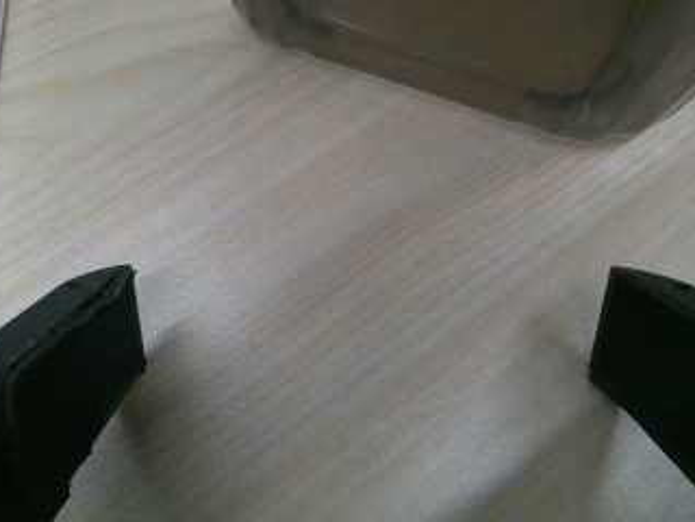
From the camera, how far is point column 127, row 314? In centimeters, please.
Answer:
8 cm
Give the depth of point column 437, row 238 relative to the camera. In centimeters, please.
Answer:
11 cm
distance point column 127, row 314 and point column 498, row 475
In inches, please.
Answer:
3 in
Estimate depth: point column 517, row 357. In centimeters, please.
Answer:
10 cm
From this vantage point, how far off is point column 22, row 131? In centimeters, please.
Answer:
12 cm
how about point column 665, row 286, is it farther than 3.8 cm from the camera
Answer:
yes
